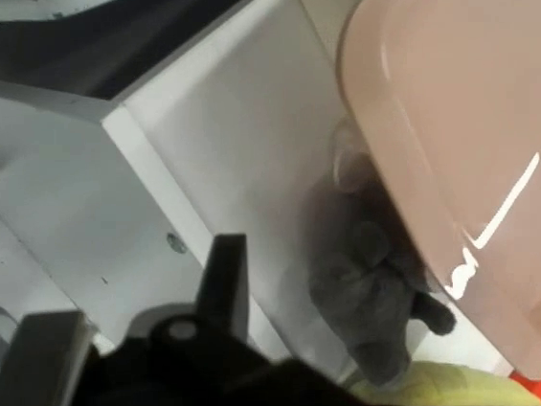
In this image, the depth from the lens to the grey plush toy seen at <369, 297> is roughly 228 mm.
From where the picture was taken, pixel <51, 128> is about 235 mm away.
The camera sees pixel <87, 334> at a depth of 116 mm.
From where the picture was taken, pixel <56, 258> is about 470 mm away.
